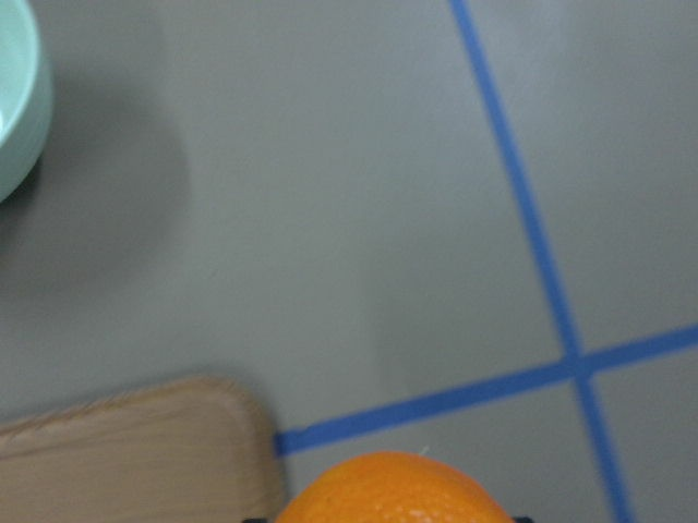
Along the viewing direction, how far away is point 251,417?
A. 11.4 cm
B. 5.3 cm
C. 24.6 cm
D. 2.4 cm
C
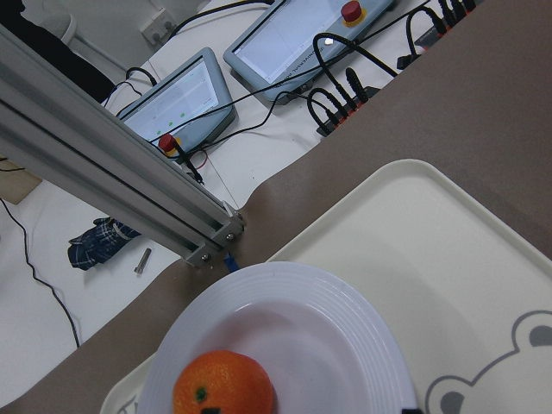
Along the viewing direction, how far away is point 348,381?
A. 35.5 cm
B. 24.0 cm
B
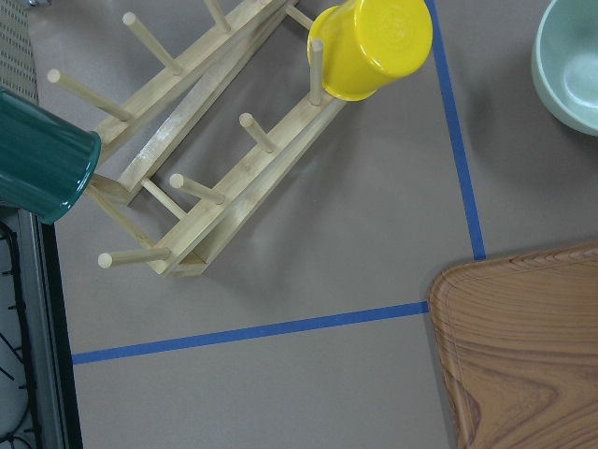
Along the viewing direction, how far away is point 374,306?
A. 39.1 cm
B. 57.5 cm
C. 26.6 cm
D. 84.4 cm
A
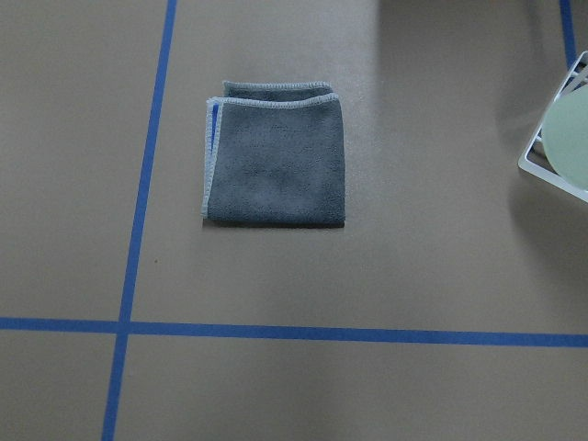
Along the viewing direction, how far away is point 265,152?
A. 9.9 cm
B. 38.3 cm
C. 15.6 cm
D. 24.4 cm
B
